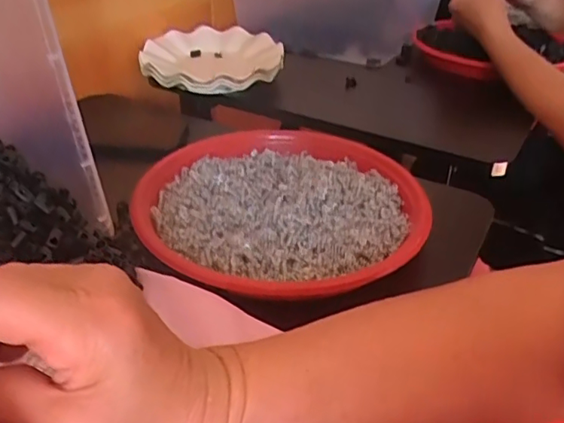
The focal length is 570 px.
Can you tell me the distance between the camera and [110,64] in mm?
749

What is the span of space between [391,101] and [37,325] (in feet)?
2.21

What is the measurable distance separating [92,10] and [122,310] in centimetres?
58.4

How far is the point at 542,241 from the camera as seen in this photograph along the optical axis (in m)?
0.87

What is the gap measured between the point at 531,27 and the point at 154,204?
2.347ft

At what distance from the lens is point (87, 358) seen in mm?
200

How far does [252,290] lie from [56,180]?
177mm

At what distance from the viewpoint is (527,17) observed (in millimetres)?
882

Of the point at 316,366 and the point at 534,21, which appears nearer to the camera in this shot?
the point at 316,366

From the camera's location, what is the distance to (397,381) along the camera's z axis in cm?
27.2

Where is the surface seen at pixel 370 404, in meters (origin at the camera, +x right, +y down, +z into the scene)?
(0.041, 0.091, 0.268)

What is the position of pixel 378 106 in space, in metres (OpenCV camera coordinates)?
(0.135, -0.147, 0.801)

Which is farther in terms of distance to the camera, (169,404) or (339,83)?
(339,83)

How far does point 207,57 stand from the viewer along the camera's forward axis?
779 millimetres

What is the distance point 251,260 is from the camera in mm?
426

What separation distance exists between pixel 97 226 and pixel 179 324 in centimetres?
10.6

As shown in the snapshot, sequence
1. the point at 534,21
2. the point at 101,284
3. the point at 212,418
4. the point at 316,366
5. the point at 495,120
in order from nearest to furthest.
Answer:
the point at 101,284, the point at 212,418, the point at 316,366, the point at 495,120, the point at 534,21

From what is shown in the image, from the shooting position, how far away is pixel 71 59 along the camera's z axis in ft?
2.42

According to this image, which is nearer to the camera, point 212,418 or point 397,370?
point 212,418

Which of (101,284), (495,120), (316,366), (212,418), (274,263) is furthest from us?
(495,120)

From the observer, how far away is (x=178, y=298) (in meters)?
0.40

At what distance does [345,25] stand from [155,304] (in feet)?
1.89

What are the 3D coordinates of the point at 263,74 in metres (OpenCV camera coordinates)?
(-0.022, -0.167, 0.695)
